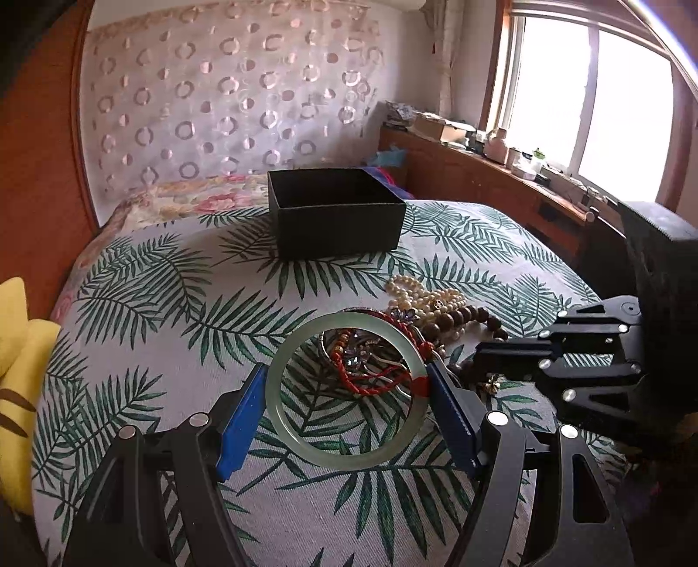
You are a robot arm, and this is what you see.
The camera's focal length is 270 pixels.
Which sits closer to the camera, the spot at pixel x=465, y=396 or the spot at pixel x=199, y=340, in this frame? the spot at pixel x=465, y=396
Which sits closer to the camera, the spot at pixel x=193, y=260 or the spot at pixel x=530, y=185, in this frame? the spot at pixel x=193, y=260
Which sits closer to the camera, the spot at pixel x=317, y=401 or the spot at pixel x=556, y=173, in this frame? the spot at pixel x=317, y=401
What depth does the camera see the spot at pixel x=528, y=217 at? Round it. 112 centimetres
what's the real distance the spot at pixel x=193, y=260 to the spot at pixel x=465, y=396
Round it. 27 centimetres
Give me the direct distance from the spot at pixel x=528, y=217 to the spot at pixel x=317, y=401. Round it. 143 centimetres
